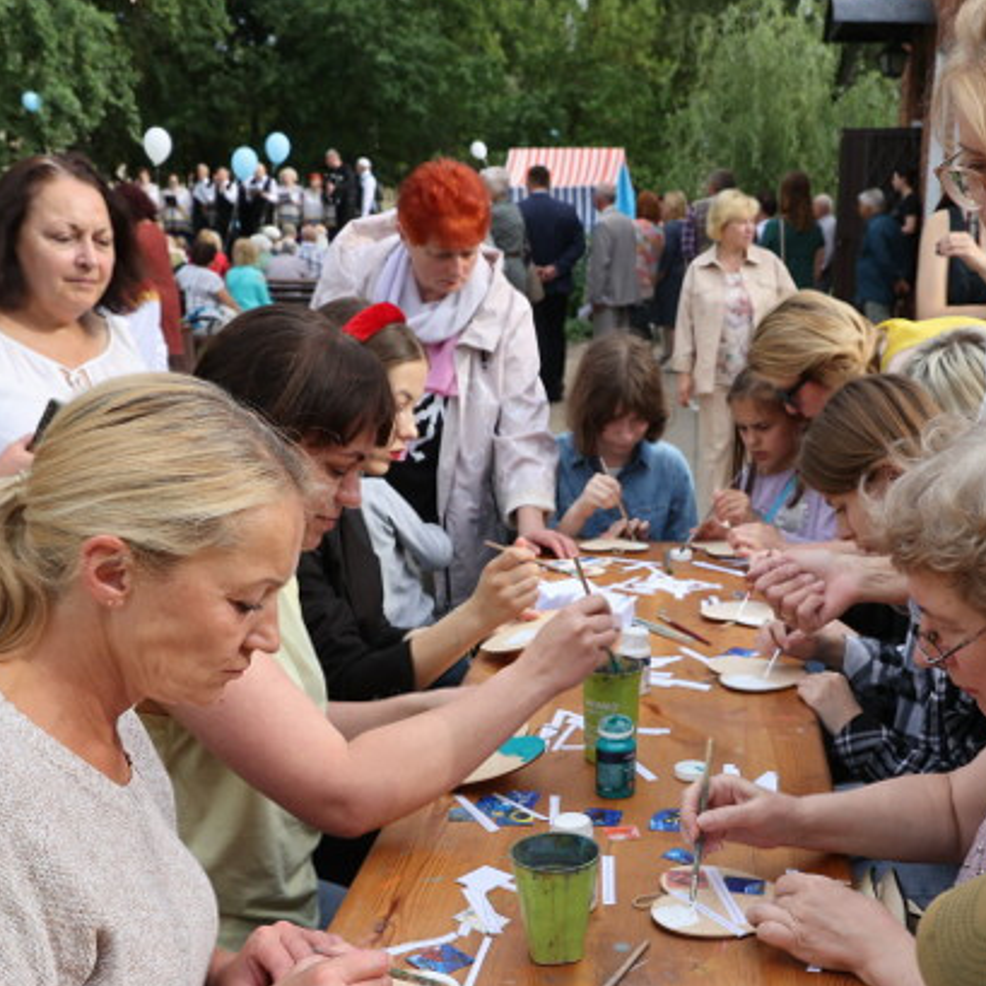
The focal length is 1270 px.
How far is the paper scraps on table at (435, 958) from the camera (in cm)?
186.9
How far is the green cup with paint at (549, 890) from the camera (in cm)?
180.9
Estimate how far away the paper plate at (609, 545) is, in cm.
462.9
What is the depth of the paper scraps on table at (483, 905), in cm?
207.2
